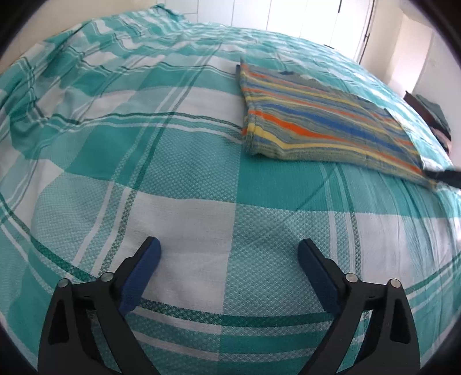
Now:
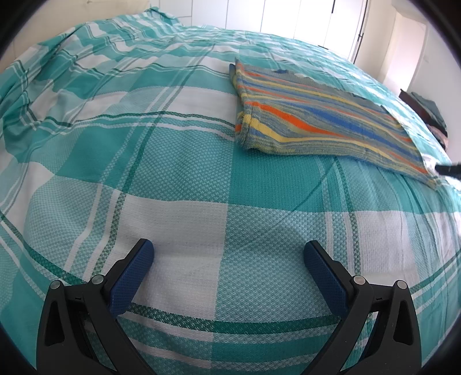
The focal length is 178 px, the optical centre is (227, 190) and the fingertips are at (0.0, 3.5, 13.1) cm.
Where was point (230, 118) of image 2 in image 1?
[237, 121]
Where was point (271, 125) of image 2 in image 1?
[274, 133]
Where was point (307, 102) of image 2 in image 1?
[310, 104]
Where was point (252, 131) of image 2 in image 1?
[256, 139]
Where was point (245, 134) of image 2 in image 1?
[250, 142]
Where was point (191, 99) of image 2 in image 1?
[200, 100]
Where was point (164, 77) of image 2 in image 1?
[172, 76]
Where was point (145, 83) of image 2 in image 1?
[154, 82]
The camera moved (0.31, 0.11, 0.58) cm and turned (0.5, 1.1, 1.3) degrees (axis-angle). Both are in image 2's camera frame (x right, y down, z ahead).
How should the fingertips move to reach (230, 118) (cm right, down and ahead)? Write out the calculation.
Same point in image 1: (237, 121)
Lens distortion: small
Corrected for the turn = (237, 121) rotated by (-0.5, -1.1, -1.3) degrees = (232, 123)
Shift in y = 123 − 118 = 5 px, too small to triangulate
Depth by eye ≈ 16.5 cm
Right of the camera ≈ 0.2 cm
Down from the camera ≈ -7.1 cm
From the fingertips = (right, down, depth) − fingertips = (0.2, -7.1, 16.5) − (0.0, 3.5, 13.1) = (0.2, -10.6, 3.4) cm
Between the fingers? no
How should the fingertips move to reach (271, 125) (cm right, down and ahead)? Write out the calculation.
Same point in image 1: (274, 133)
Lens distortion: small
Corrected for the turn = (274, 133) rotated by (-0.5, -1.1, -1.3) degrees = (269, 134)
Shift in y = 134 − 125 = 9 px, too small to triangulate
Depth by eye ≈ 15.0 cm
Right of the camera ≈ 3.9 cm
Down from the camera ≈ -5.9 cm
From the fingertips = (right, down, depth) − fingertips = (3.9, -5.9, 15.0) − (0.0, 3.5, 13.1) = (3.9, -9.4, 1.9) cm
Between the fingers? no
